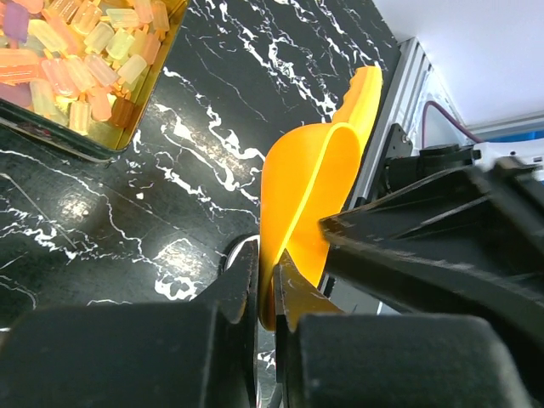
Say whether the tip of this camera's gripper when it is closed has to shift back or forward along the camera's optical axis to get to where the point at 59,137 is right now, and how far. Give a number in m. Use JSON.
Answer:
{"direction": "forward", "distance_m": 0.093}

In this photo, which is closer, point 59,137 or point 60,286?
point 59,137

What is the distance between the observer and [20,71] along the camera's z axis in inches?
9.74

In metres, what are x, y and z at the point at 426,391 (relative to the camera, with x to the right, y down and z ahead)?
(0.014, 0.017, 0.030)

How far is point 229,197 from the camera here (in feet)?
1.234

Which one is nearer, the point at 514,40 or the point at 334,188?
the point at 334,188

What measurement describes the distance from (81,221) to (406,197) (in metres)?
0.258

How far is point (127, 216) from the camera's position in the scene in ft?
1.003

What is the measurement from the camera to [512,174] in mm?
155

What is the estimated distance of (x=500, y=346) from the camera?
3.2cm

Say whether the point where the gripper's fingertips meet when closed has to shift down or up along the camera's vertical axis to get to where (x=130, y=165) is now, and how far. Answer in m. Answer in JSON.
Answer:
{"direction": "up", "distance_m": 0.058}

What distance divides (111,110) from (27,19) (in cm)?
8.4

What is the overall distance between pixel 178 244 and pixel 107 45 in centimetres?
19.2

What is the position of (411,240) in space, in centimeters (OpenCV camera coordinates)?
(6.6, 1.6, 15.6)

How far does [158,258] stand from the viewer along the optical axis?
32.2 centimetres

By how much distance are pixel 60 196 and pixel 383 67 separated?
0.549 meters

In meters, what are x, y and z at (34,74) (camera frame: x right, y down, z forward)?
(-0.184, -0.102, 0.253)

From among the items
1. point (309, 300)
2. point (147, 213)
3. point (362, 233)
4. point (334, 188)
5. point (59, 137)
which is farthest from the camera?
point (147, 213)

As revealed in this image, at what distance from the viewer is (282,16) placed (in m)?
0.438

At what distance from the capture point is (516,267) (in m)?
0.140

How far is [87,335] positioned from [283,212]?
4.03 inches

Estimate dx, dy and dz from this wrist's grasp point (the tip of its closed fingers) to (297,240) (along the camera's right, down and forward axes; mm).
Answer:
(15, -1, 27)

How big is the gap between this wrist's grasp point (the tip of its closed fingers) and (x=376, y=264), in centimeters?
5.8

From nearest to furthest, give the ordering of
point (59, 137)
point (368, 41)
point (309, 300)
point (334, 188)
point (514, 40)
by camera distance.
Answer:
point (309, 300) < point (334, 188) < point (59, 137) < point (368, 41) < point (514, 40)

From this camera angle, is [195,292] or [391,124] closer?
[195,292]

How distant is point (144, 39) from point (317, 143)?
9.69 inches

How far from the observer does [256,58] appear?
0.407 metres
